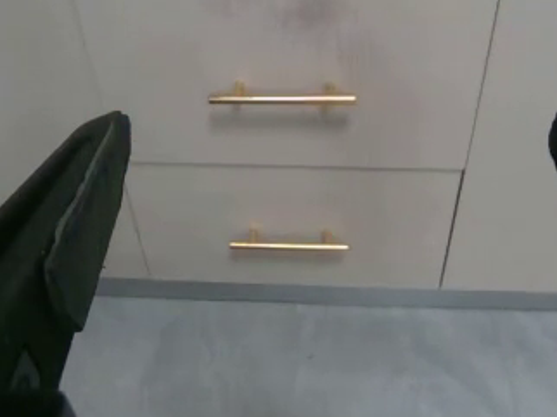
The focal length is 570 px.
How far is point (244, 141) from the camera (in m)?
0.65
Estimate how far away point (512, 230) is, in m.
0.73
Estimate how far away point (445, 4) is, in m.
0.54
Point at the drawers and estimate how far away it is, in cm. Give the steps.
Pixel: (288, 56)
Opposite edges: (100, 73), (478, 78)
Span in pixels = √((478 - 100)² + (78 - 73)²) = 378 px
True span ≈ 39.9 cm
Distance from the camera = focal length × true span / span in pixels = 570 × 39.9 / 378 = 60.2 cm
